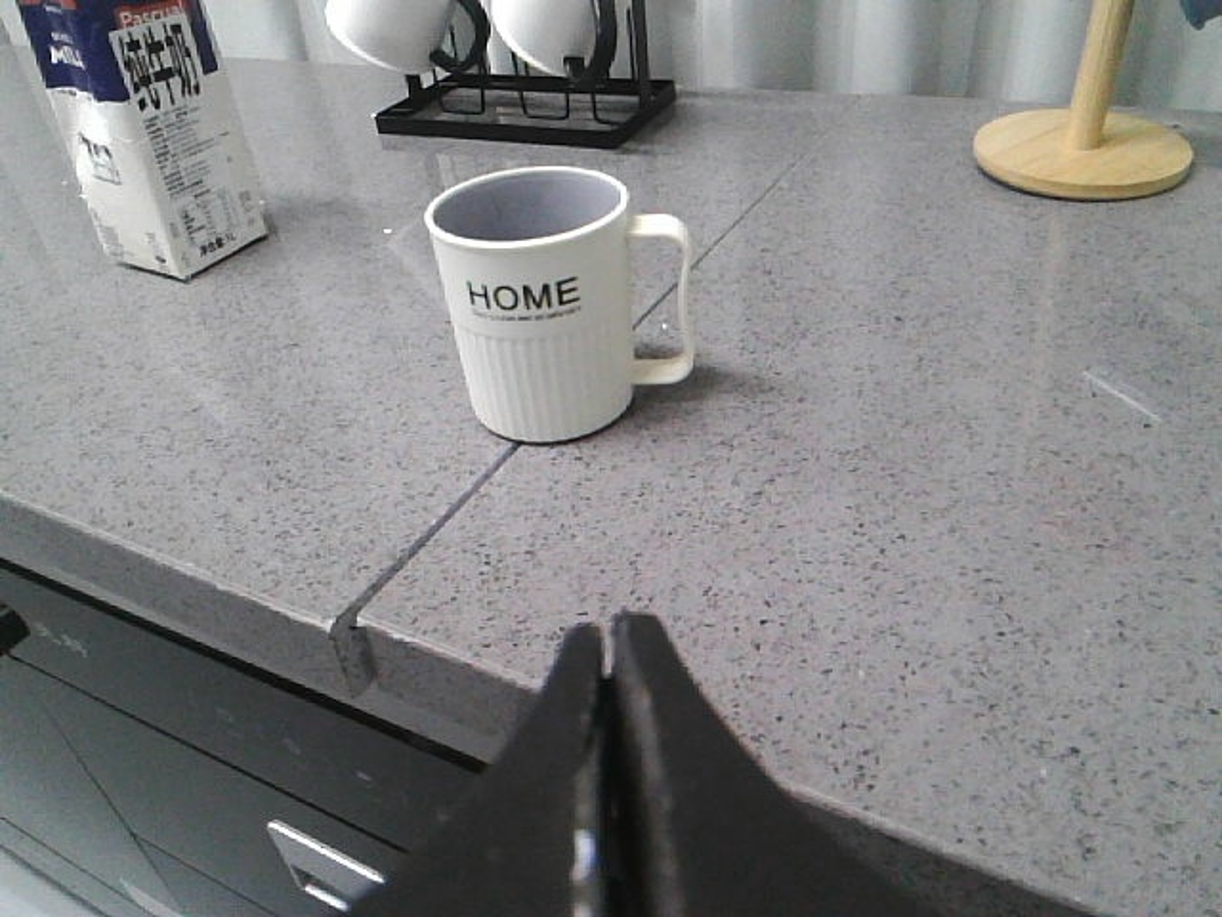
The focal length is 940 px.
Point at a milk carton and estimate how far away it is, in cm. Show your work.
Position in the image: (138, 86)
Opposite edges: (69, 150), (230, 95)
Span in pixels = √((230 - 69)² + (150 - 95)²) = 170 px
Real span ≈ 9.7 cm
Distance from the camera = focal length · real span / span in pixels = 940 · 9.7 / 170 = 53.6 cm
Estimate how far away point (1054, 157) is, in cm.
58.2
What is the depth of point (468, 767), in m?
0.434
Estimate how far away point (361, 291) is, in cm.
55.3
